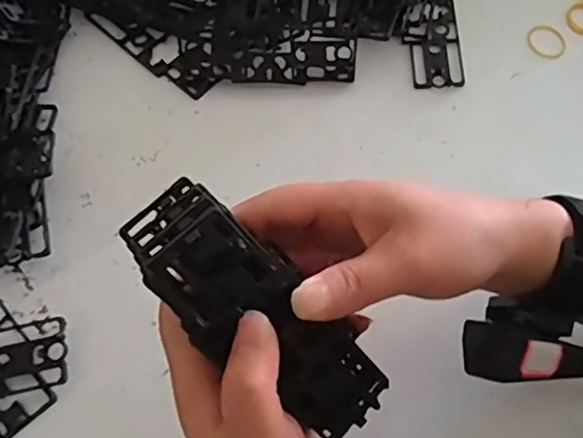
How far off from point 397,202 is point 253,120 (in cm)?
21.0

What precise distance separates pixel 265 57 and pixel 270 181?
0.10 m

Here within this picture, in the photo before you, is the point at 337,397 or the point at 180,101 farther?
the point at 180,101

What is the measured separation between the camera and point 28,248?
405 mm

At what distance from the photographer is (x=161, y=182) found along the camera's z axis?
0.43 metres

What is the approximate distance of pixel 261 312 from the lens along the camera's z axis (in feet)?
0.78

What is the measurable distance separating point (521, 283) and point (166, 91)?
0.30 metres

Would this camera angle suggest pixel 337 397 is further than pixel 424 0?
No

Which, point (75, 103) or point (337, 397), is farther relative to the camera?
point (75, 103)

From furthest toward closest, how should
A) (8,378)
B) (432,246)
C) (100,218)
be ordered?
(100,218) → (8,378) → (432,246)

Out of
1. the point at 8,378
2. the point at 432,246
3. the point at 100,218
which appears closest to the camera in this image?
the point at 432,246

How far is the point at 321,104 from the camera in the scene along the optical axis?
1.433ft

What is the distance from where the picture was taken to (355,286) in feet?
0.80

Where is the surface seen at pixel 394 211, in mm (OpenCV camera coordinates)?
(44, -3, 251)

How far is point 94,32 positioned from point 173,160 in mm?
133

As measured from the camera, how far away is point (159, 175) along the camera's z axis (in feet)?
1.42

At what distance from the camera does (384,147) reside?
0.42m

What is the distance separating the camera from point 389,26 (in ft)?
1.43

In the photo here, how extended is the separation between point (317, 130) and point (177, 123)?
0.326ft

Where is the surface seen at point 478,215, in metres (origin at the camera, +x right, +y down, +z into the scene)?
(0.084, -0.001, 0.260)

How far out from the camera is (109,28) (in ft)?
1.60

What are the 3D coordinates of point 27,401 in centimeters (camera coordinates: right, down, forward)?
(-14.5, 10.2, 38.0)

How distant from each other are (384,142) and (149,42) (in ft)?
0.65
